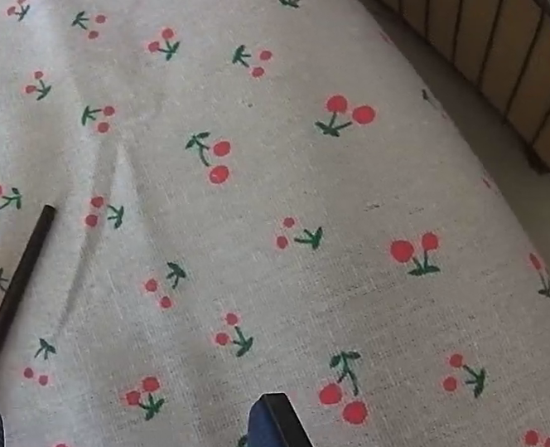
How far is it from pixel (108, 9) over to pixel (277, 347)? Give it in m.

0.132

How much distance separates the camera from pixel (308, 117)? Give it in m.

0.181

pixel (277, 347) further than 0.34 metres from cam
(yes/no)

no

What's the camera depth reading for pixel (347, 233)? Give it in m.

0.169

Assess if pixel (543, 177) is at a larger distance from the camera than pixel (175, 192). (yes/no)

yes

